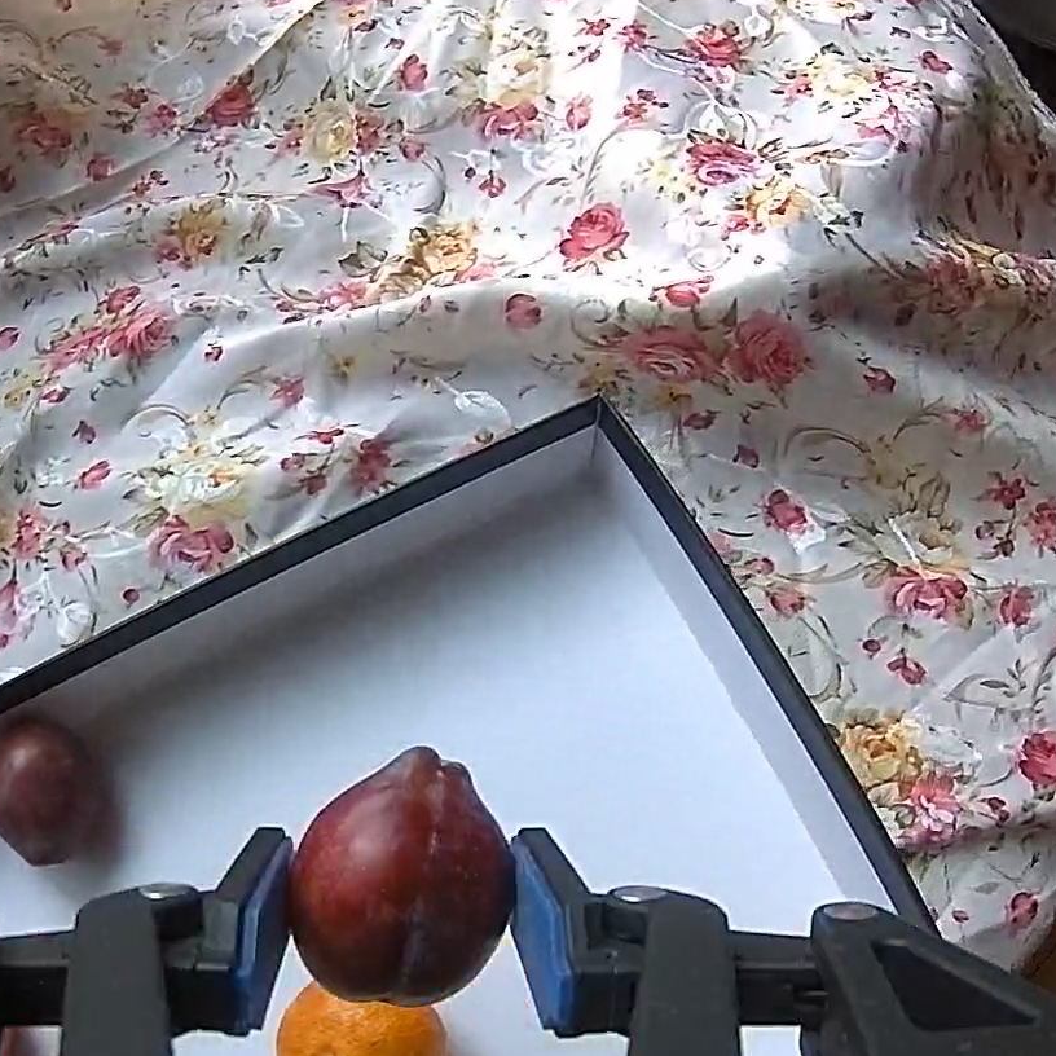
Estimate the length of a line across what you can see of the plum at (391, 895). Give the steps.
Real span ≈ 3.0 cm
Endpoints: (299, 951), (501, 830)
Span in the image = √((501 - 299)² + (951 - 830)²) = 235 px
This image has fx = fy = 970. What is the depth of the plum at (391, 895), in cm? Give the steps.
Distance = focal length · real span / span in the image = 970 · 3.0 / 235 = 12.4 cm
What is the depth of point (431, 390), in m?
0.317
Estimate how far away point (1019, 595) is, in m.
0.262
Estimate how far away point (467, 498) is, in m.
0.278
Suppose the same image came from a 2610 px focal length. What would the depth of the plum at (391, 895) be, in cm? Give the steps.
Distance = focal length · real span / span in the image = 2610 · 3.0 / 235 = 33.3 cm
